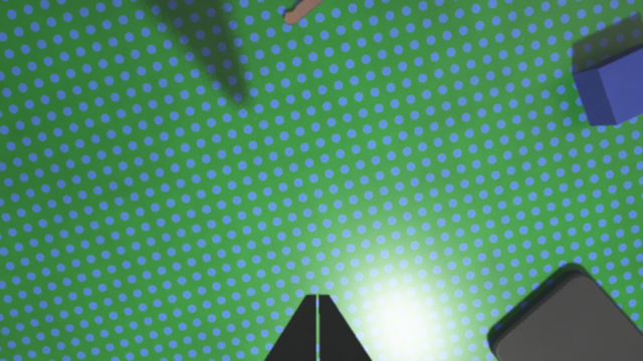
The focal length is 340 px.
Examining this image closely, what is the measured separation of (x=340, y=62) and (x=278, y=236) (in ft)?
0.362

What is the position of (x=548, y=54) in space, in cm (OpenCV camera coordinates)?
(13.3, -7.4, 19.7)

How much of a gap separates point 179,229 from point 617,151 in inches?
10.72

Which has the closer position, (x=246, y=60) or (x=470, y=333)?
(x=246, y=60)

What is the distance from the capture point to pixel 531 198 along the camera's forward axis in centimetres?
20.8

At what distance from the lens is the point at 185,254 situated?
209 mm

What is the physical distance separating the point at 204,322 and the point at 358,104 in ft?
0.548

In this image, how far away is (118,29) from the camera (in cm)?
19.1

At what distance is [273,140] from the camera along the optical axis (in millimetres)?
201

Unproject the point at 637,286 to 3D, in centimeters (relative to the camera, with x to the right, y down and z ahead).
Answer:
(20.4, 6.8, 21.7)

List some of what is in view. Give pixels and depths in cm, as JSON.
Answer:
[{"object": "block", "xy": [613, 87], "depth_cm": 18.2}]

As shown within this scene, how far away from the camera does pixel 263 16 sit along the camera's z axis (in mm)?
191

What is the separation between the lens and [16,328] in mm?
213

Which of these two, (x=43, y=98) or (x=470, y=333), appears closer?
(x=43, y=98)

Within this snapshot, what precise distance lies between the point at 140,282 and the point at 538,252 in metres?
0.251

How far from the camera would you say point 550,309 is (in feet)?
0.686

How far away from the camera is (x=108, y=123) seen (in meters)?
0.198
